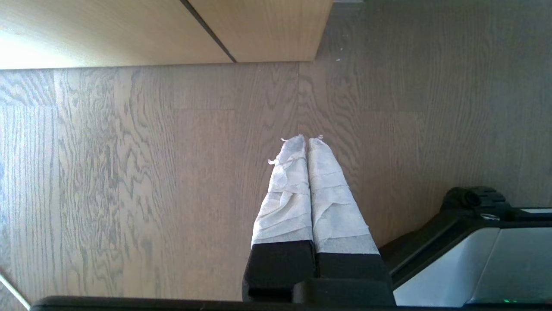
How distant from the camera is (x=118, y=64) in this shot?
21.51 inches

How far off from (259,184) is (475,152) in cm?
45.2

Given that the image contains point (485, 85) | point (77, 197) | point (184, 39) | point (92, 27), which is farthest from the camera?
point (77, 197)

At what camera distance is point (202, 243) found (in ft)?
2.02

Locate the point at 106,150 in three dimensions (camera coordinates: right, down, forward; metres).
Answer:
(-0.371, -0.017, 0.605)

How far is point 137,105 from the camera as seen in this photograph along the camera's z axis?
0.59 meters

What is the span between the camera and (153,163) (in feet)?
1.98

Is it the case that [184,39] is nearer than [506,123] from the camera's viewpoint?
Yes

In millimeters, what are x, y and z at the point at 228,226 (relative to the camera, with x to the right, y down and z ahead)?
(-106, 147, 609)

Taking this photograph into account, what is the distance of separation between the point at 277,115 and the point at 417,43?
12.34 inches

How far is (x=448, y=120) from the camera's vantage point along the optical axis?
22.39 inches

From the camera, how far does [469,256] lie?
0.41 metres

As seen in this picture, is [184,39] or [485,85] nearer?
[184,39]

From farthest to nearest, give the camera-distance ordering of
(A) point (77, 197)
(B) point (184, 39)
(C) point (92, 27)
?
1. (A) point (77, 197)
2. (B) point (184, 39)
3. (C) point (92, 27)

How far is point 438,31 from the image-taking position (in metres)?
0.55

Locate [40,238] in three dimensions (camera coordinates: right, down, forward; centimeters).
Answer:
(-54.2, 18.2, 63.6)

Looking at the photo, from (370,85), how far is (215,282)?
1.775ft

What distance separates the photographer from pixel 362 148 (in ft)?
1.91

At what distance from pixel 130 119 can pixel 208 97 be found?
0.17 meters

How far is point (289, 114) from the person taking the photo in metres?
0.58

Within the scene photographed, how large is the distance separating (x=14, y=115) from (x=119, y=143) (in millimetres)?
240

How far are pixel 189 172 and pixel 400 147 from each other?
44.9 centimetres

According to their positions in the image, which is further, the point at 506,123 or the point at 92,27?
the point at 506,123
